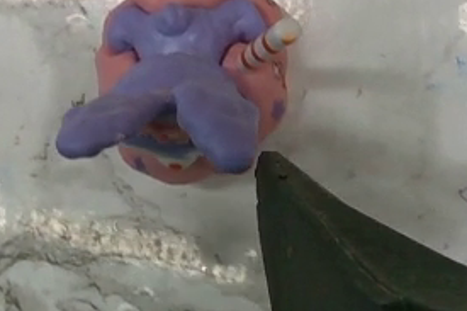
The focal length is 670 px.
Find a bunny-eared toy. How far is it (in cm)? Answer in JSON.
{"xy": [192, 63], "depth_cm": 16.4}
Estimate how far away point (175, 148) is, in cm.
15.8
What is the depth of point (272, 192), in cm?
13.2
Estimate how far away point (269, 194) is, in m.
0.14
